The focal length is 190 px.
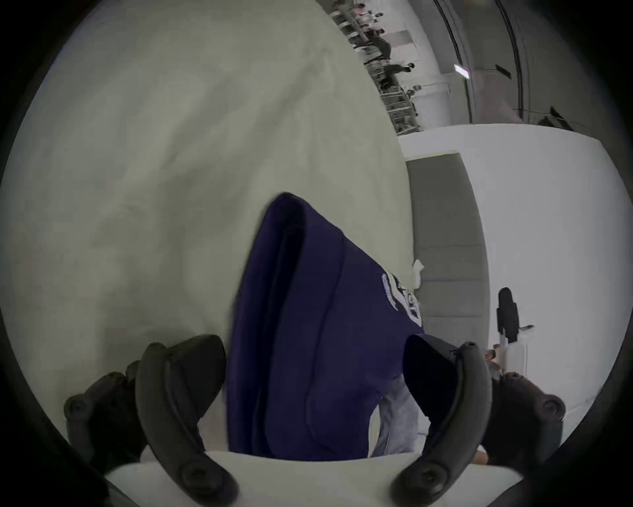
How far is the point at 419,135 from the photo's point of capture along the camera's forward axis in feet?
3.923

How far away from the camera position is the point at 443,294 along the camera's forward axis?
0.698 meters

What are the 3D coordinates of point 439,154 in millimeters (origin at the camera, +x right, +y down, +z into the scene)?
(769, -626, 905)

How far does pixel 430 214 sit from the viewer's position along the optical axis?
2.766 ft

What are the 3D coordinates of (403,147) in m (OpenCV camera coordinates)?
(0.693, -0.859, 1.247)

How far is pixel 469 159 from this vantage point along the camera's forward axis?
0.885 metres

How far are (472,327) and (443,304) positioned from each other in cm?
17.8

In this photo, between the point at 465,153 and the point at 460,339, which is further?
the point at 465,153

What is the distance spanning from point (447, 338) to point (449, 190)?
2.455 ft

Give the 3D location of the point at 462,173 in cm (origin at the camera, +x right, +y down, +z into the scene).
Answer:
(82.6, -45.7, 78.9)

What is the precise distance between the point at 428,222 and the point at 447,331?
1.741 ft

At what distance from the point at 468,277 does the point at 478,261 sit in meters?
0.090

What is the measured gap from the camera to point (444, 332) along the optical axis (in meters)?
0.639

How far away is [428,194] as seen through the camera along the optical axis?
883 mm

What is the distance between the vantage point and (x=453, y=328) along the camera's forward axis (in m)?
0.623

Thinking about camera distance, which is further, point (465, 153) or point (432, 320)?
point (465, 153)

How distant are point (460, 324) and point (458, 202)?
60.1 centimetres

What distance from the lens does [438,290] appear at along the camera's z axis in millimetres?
716

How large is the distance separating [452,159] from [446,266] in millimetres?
678

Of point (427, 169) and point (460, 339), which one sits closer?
point (460, 339)

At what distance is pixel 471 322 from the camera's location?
584 mm
